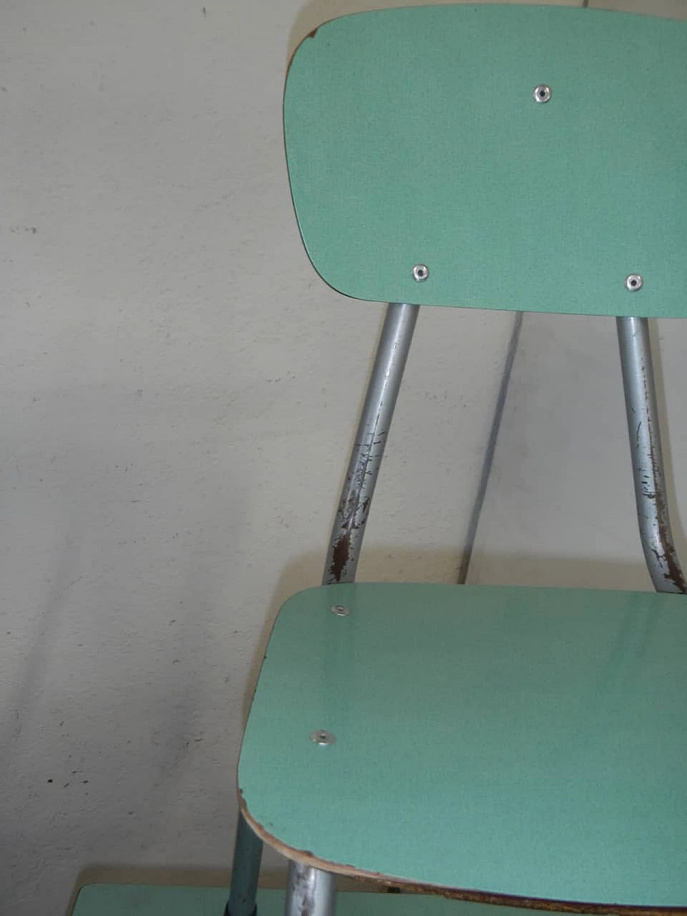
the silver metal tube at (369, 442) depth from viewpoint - 957 mm
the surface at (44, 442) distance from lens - 1151 mm
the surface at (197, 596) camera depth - 1243 mm
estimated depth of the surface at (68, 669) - 1222 mm
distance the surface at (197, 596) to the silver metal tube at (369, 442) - 350 mm
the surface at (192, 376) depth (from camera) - 1174 mm
